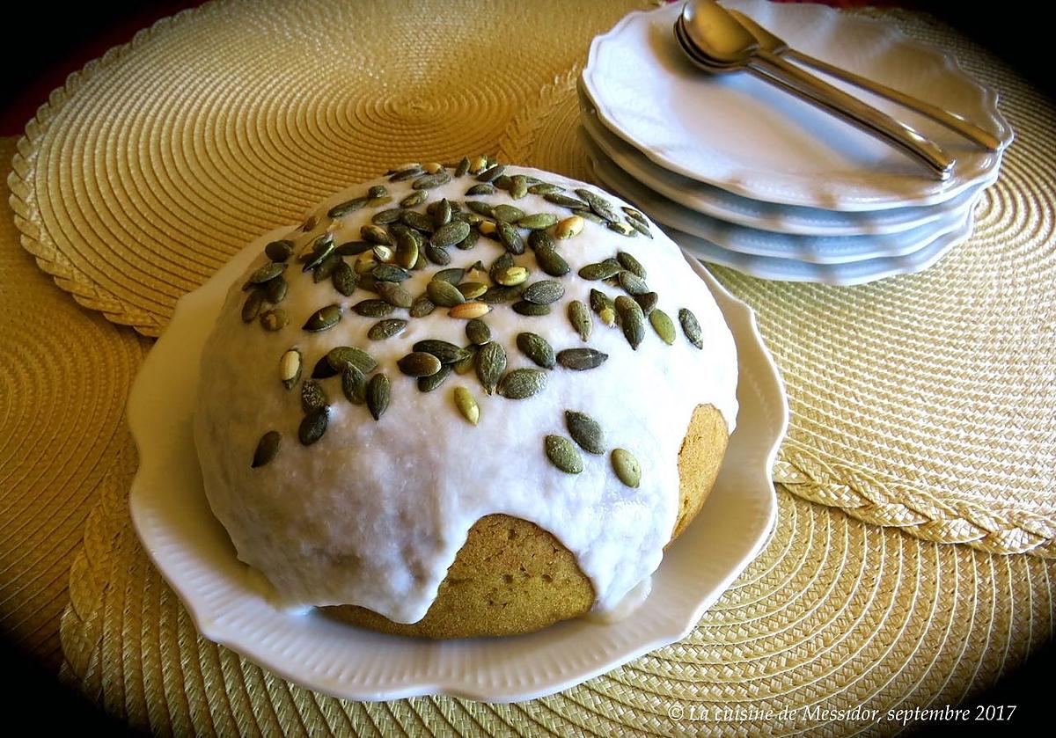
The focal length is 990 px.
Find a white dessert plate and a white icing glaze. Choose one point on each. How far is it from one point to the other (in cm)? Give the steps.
White dessert plate: pixel (429, 660), depth ≈ 35.1 cm
White icing glaze: pixel (439, 458), depth ≈ 33.4 cm
Difference across the image ≈ 7.3 cm
Depth difference = 35.1 - 33.4 = 1.7 cm
Distance = √(difference across the image² + depth difference²) = √(7.3² + 1.7²) = 7.5 cm
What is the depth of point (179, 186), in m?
0.549
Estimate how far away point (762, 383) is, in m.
0.432
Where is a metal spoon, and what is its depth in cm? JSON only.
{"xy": [868, 84], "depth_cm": 53.2}
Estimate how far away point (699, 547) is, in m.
0.384
